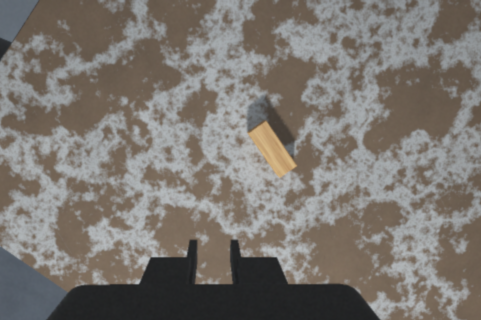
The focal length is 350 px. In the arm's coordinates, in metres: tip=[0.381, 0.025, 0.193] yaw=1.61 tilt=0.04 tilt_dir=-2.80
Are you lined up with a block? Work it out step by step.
Block: pixel (272, 148)
Where the gripper would land: (216, 176)
Error right in the image ~ 0.054 m
Error up in the image ~ 0.030 m
Image right, in the arm's axes = (cos(yaw), sin(yaw)) = (cos(1.61), sin(1.61)) = (-0.039, 0.999)
Image up, in the arm's axes = (-sin(yaw), cos(yaw)) = (-0.999, -0.039)
Move = error right * image right + error up * image up = 0.054 * (-0.039, 0.999) + 0.030 * (-0.999, -0.039) = (-0.032, 0.053) m
Goal = tip + move = (0.381, 0.025) + (-0.032, 0.053) = (0.349, 0.078) m
Length of the move = sqrt((-0.032)**2 + 0.053**2) = 0.062 m
Lined up (within 0.02 m)? 0.062 >= 0.02, so no
